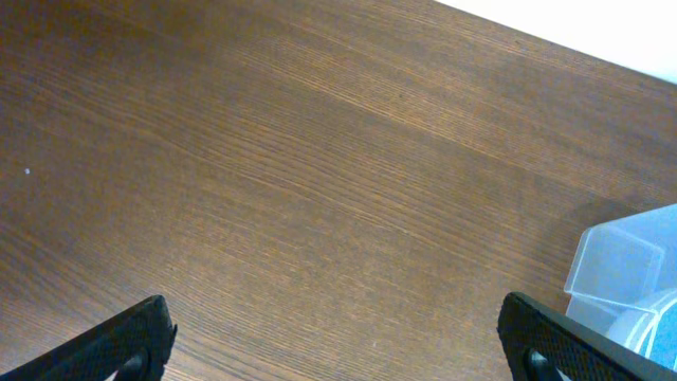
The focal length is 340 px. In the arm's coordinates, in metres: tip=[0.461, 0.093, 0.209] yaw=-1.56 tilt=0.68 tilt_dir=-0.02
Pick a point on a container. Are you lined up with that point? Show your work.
Container: pixel (621, 280)
Spot straight below the gripper: (332, 284)
Gap right in the picture ~ 0.260 m
Gap up in the picture ~ 0.003 m
Picture right, in the arm's axes = (cos(yaw), sin(yaw)) = (cos(-1.56), sin(-1.56)) = (0.011, -1.000)
Picture up, in the arm's axes = (-sin(yaw), cos(yaw)) = (1.000, 0.011)
Move = gap right * picture right + gap up * picture up = 0.260 * (0.011, -1.000) + 0.003 * (1.000, 0.011) = (0.006, -0.260) m
New position = tip + move = (0.461, 0.093) + (0.006, -0.260) = (0.467, -0.167) m
Distance to move = sqrt(0.006**2 + (-0.260)**2) = 0.260 m
Lined up (within 0.02 m)? 0.260 >= 0.02, so no
